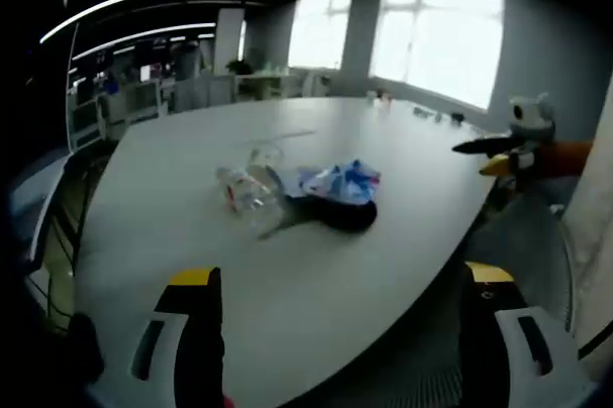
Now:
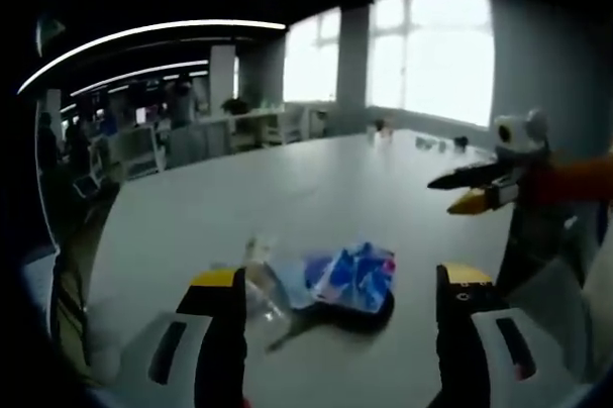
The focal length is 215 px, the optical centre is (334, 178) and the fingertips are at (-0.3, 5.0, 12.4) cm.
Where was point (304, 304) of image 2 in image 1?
[297, 195]
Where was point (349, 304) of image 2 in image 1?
[336, 198]
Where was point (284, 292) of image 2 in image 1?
[280, 183]
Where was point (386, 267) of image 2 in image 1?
[371, 181]
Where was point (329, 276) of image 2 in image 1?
[321, 178]
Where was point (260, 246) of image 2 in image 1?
[262, 155]
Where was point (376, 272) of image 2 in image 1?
[362, 183]
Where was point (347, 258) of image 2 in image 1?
[338, 170]
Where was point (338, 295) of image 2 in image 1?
[328, 190]
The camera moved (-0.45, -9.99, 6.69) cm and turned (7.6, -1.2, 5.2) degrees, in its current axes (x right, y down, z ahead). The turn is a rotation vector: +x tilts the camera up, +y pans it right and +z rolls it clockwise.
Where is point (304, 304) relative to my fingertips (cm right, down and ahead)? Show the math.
Match in image 1: (297, 195)
Lens distortion: too large to triangulate
Depth: about 25.7 cm
Right of the camera: about -4.2 cm
Down from the camera: about 17.3 cm
Offset = (right, down, depth) - fingertips = (-4.2, 17.3, 25.7) - (-0.3, 5.0, 12.4) = (-3.9, 12.3, 13.3) cm
Between the fingers? no
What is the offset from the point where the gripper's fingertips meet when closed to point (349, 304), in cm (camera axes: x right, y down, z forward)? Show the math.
Match in image 1: (336, 198)
Lens distortion: too large to triangulate
Depth: about 25.2 cm
Right of the camera: about 2.0 cm
Down from the camera: about 16.9 cm
Offset = (right, down, depth) - fingertips = (2.0, 16.9, 25.2) - (-0.3, 5.0, 12.4) = (2.3, 11.9, 12.8) cm
Between the fingers? no
